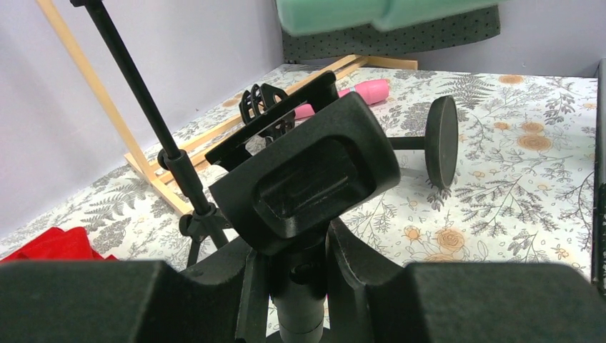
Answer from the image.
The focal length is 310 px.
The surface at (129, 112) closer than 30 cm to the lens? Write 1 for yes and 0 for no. 0
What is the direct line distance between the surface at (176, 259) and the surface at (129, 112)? Around 38.4 cm.
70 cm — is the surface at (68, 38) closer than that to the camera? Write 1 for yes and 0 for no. 1
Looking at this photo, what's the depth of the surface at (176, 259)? It's about 37.8 cm away.
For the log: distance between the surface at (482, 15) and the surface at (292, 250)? My estimate is 69.4 cm.
